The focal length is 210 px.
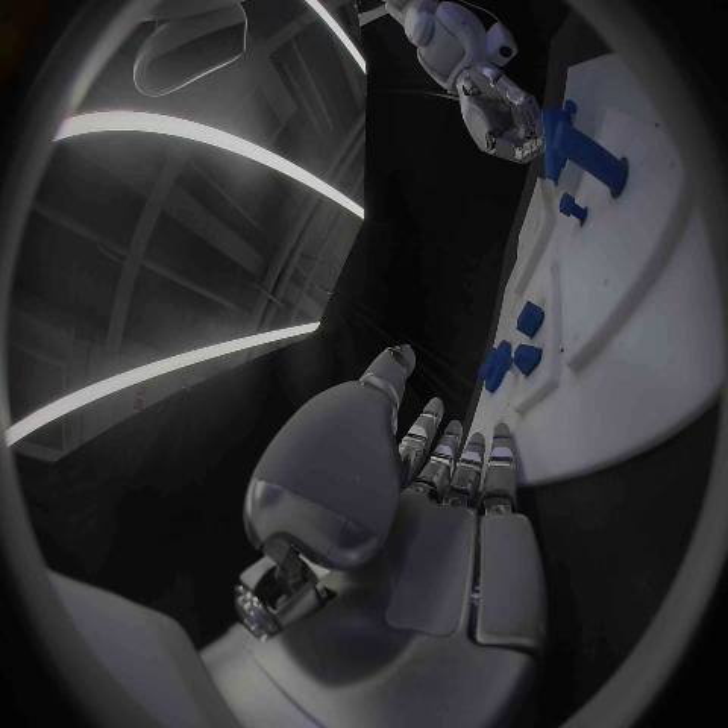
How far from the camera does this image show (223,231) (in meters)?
1.689

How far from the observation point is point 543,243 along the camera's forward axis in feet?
0.526

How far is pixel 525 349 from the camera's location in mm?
110

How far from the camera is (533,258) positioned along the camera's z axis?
0.586 ft

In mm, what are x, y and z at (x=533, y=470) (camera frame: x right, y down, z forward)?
(85, 43, 81)

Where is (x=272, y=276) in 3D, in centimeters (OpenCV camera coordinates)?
(-106.4, -78.7, 209.2)

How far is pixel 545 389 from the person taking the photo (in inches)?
3.63

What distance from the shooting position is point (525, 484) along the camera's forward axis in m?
0.083

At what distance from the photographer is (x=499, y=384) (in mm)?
199

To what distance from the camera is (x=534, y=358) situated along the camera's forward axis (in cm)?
10.6

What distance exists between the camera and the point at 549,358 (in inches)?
3.61
